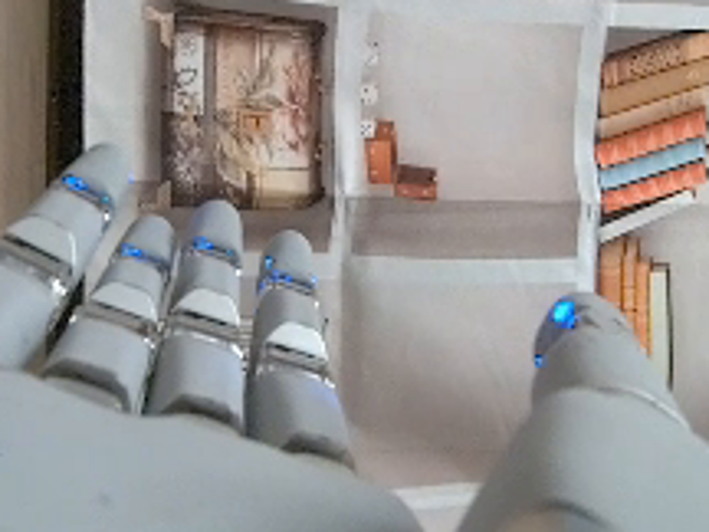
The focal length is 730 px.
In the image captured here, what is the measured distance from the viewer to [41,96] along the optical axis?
476mm

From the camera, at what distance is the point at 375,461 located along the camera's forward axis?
59.1 centimetres

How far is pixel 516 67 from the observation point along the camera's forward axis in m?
0.573

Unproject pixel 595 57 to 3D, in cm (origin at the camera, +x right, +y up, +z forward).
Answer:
(19.4, 15.6, 58.6)

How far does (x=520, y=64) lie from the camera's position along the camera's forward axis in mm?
573

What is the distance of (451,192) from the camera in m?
0.563

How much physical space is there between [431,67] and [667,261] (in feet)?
0.800

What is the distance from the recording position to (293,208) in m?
0.536

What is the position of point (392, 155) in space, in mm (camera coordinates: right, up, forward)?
(29, 78, 555)

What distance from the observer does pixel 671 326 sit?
1.976 feet

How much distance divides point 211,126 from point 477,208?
211 mm

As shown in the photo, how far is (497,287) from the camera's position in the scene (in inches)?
22.54

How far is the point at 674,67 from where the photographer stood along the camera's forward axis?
0.600 m

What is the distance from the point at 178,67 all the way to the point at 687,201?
0.419 meters

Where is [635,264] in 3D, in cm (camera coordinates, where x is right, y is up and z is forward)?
(22.7, 0.2, 59.6)

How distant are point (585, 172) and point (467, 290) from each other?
5.24 inches
